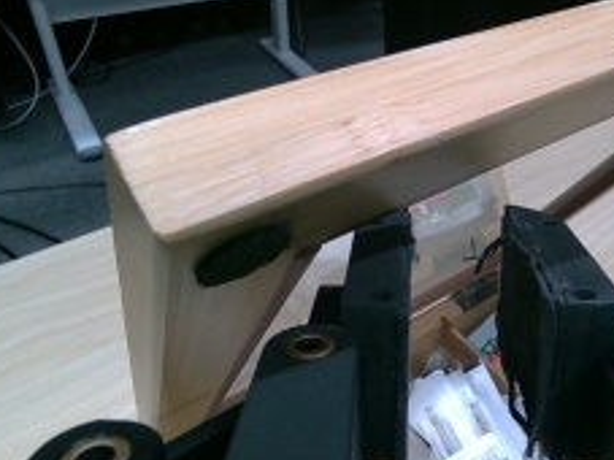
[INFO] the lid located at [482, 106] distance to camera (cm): 7.3
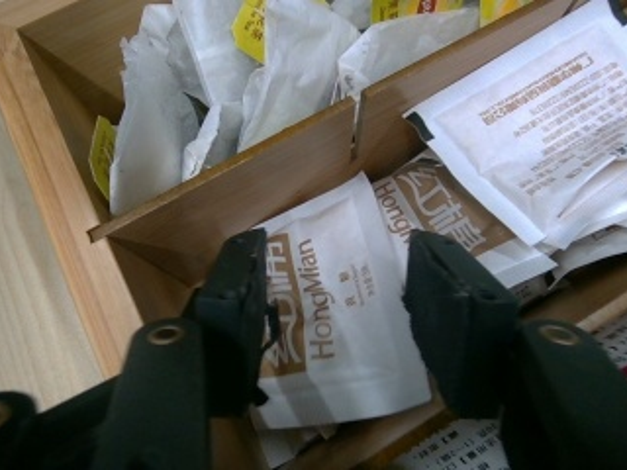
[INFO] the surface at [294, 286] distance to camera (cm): 12.1
